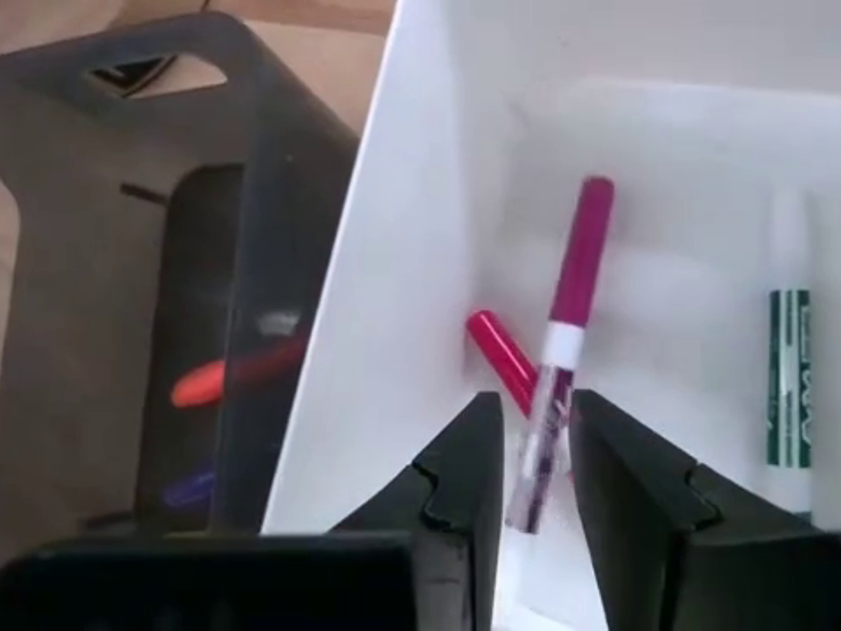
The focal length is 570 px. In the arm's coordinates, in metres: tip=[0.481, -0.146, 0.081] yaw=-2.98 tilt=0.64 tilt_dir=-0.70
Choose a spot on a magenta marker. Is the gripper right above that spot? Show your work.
Magenta marker: at (563, 333)
Spot straight below the gripper: (627, 402)
Error right in the picture: about -0.016 m
Error up in the picture: about 0.021 m
Picture right, in the arm's axes = (cos(yaw), sin(yaw)) = (cos(-2.98), sin(-2.98)) = (-0.987, -0.161)
Picture up, in the arm's axes = (-sin(yaw), cos(yaw)) = (0.161, -0.987)
Move = error right * picture right + error up * picture up = -0.016 * (-0.987, -0.161) + 0.021 * (0.161, -0.987) = (0.019, -0.018) m
New position = tip + move = (0.481, -0.146) + (0.019, -0.018) = (0.500, -0.164) m
Length of the move = sqrt(0.019^2 + (-0.018)^2) = 0.026 m
Lined up (within 0.02 m)? 0.026 >= 0.02, so no
